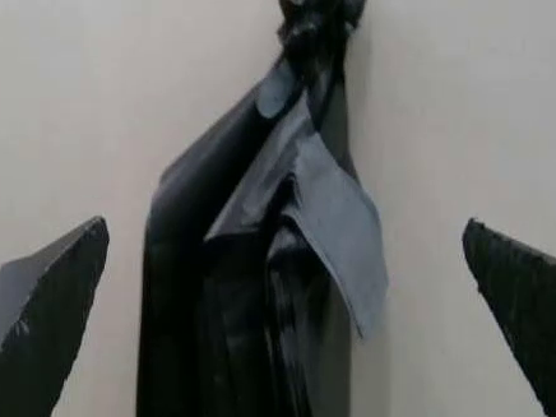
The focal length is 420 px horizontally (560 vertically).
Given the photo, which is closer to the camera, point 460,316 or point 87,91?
point 460,316

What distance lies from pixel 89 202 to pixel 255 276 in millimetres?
306

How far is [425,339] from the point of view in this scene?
1.167 ft

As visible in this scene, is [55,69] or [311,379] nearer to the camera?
[311,379]

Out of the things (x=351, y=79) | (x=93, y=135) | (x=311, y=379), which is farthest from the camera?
(x=93, y=135)

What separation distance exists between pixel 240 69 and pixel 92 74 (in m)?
0.217

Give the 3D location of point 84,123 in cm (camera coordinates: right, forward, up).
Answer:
(-25.3, 51.6, 8.4)

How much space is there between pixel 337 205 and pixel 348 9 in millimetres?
133

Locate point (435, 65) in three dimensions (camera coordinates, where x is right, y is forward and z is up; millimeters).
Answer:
(129, 361, 89)

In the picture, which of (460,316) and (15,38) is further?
(15,38)

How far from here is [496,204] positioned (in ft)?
1.115

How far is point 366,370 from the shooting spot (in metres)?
0.376

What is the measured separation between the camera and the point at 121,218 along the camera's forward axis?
1.594 feet

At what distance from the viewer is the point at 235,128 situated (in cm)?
36.1

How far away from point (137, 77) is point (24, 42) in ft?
0.733

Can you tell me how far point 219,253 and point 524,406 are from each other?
0.247 meters

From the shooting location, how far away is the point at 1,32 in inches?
23.22

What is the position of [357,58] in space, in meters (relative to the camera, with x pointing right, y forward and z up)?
(0.070, 0.387, 0.102)

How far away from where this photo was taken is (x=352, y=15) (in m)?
0.358

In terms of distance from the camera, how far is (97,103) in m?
0.509

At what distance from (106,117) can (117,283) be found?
0.156m

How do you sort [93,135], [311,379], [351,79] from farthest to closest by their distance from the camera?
[93,135] → [351,79] → [311,379]

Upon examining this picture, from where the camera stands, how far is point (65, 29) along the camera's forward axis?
0.534 metres
